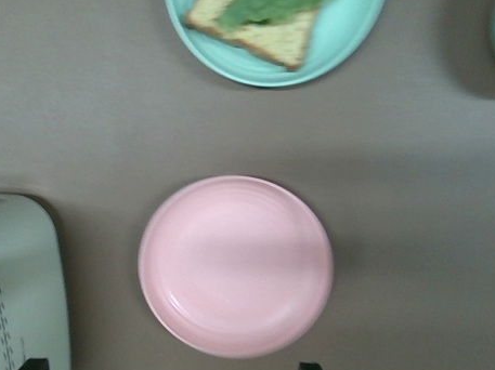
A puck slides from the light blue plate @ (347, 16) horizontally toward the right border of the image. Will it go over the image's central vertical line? no
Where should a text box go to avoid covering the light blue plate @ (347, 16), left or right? left
